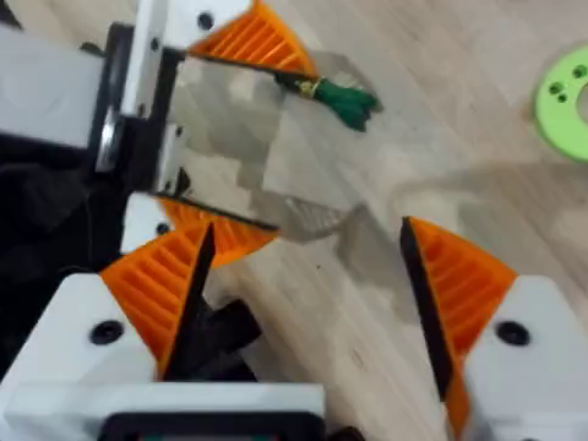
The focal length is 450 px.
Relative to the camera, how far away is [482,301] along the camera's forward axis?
0.429 feet

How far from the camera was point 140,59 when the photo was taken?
0.256 meters

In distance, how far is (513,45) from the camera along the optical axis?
360 mm

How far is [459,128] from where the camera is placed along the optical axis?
1.251 ft

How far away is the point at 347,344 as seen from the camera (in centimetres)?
44.1

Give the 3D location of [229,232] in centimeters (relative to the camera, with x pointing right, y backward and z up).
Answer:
(-3.9, -27.6, -0.7)

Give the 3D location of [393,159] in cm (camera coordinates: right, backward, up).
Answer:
(9.0, -40.4, 5.5)

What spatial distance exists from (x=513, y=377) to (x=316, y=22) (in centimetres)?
38.0

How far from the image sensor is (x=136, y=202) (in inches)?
11.15

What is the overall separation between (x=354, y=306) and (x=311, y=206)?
10.6 cm

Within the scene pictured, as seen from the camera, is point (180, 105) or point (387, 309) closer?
point (387, 309)

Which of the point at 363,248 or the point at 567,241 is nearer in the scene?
the point at 567,241

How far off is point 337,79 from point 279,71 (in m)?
0.167

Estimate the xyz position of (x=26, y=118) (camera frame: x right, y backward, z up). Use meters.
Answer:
(-0.146, -0.244, 0.056)

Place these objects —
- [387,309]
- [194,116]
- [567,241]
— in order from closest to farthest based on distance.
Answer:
[567,241], [387,309], [194,116]

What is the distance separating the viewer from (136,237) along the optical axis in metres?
0.286

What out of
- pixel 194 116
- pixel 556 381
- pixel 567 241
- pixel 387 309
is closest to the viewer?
pixel 556 381

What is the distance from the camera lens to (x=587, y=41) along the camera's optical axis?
34.2cm

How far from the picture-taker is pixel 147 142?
0.944ft

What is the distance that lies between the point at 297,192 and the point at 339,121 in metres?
0.080

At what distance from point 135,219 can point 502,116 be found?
0.299 m

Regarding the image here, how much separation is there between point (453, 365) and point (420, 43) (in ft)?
1.106

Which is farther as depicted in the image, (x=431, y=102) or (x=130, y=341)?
(x=431, y=102)
